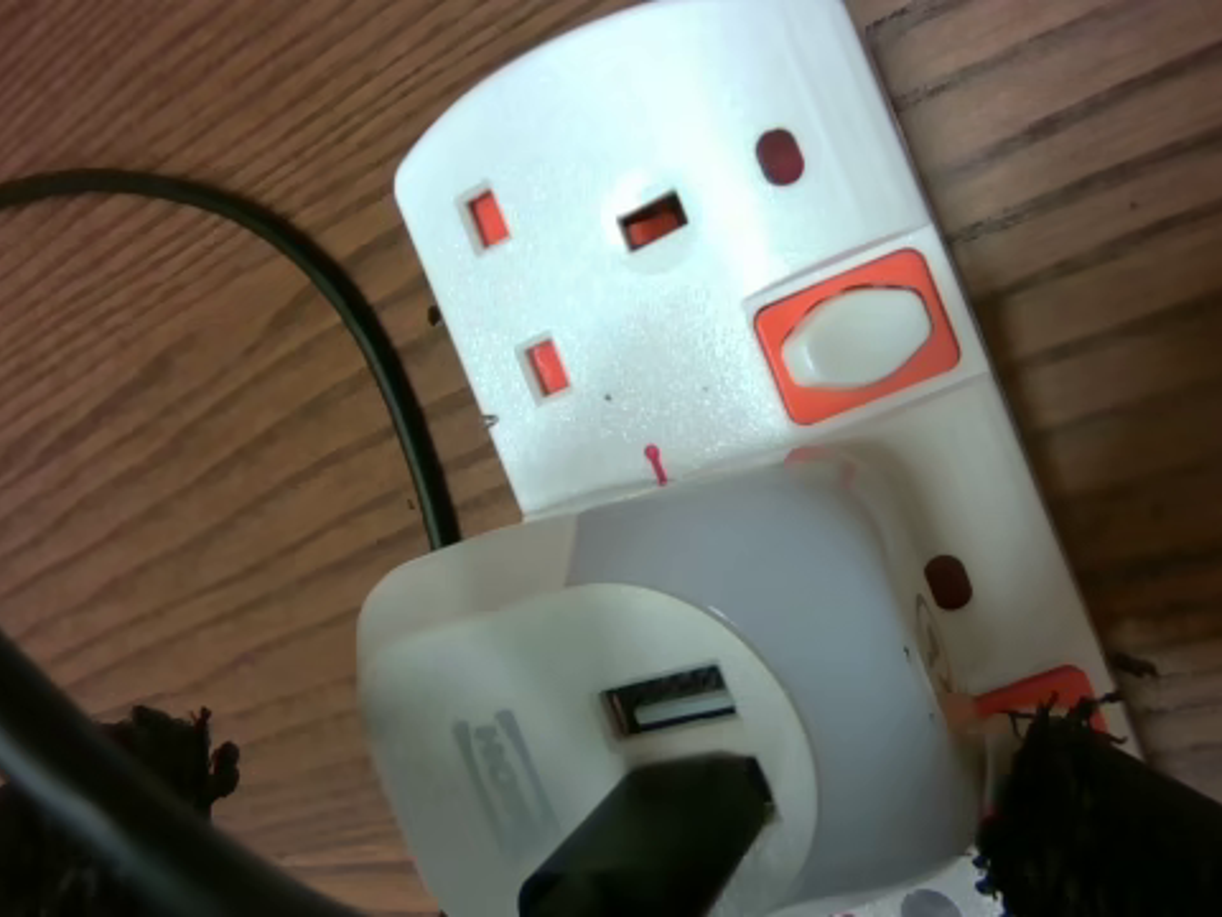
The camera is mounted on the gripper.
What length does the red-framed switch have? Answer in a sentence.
That's around 2 centimetres.
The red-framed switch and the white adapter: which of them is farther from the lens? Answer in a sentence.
The red-framed switch is further away.
